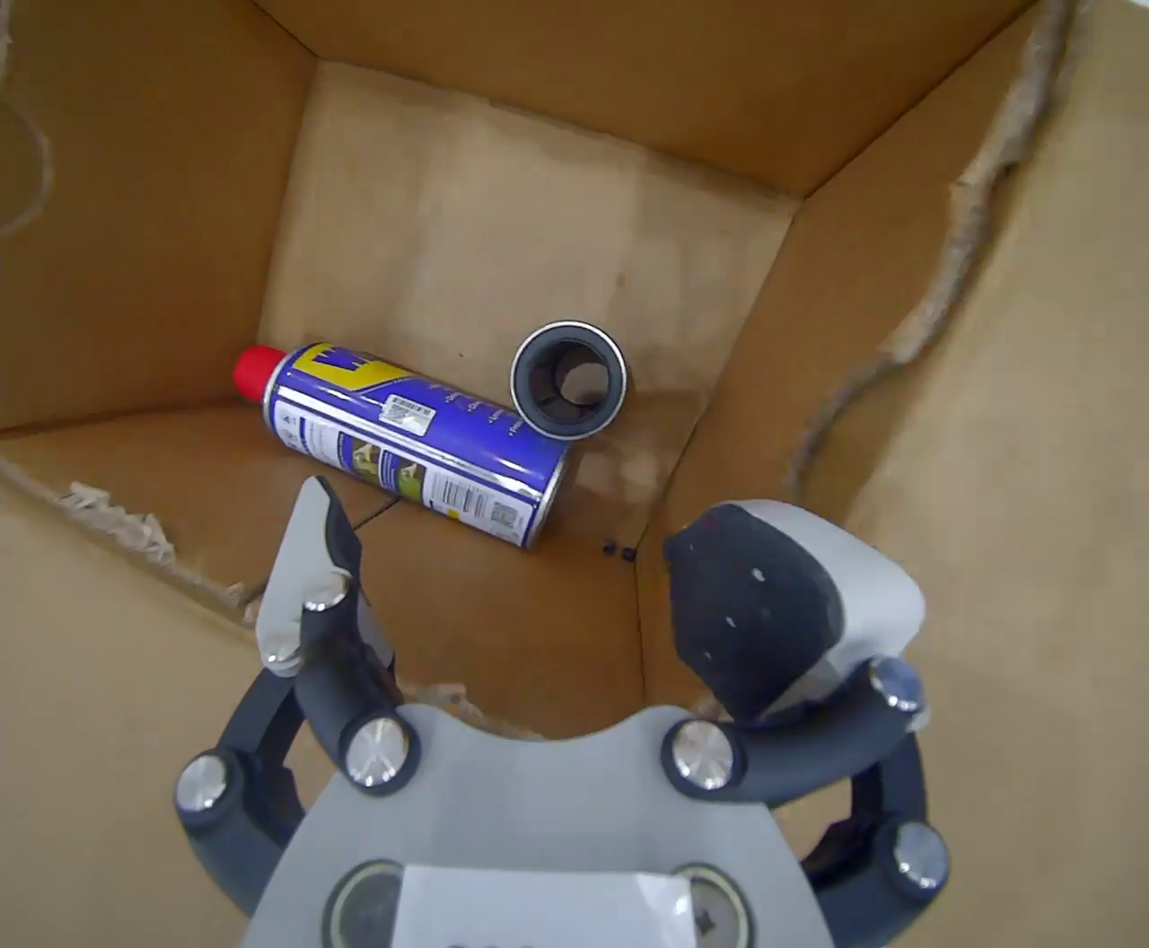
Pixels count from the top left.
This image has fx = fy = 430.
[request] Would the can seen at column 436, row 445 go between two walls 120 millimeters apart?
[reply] Yes.
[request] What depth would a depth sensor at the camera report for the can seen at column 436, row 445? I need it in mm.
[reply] 210 millimeters.
